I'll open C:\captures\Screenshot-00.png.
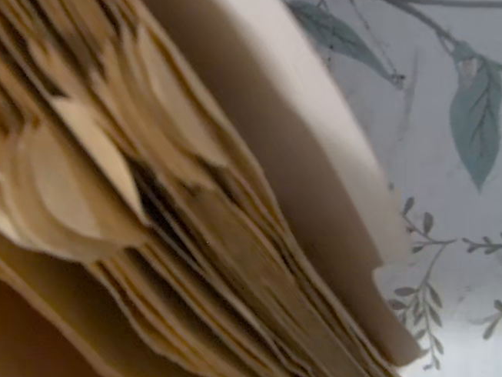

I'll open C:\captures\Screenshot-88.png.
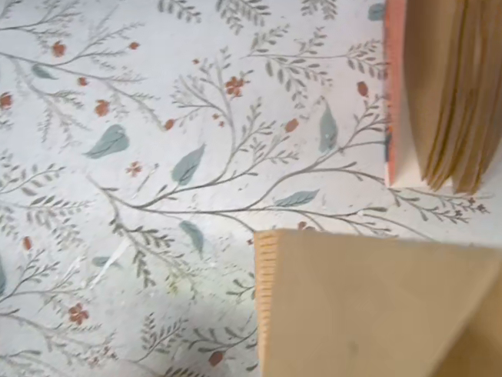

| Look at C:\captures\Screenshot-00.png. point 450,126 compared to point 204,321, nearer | point 204,321 |
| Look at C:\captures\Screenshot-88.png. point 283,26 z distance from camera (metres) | 0.368 |
